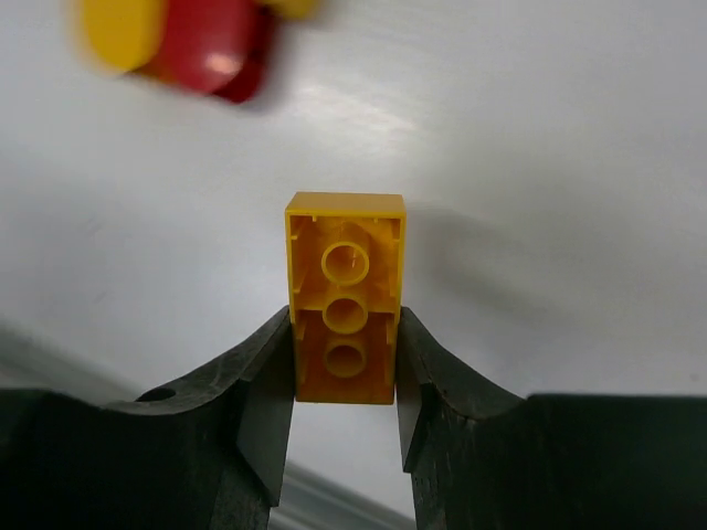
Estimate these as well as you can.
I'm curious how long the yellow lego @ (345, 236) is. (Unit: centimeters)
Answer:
6.3 centimeters
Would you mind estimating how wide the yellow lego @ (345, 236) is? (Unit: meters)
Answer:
0.031 meters
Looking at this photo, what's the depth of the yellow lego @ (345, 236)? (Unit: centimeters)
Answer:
11.7 centimeters
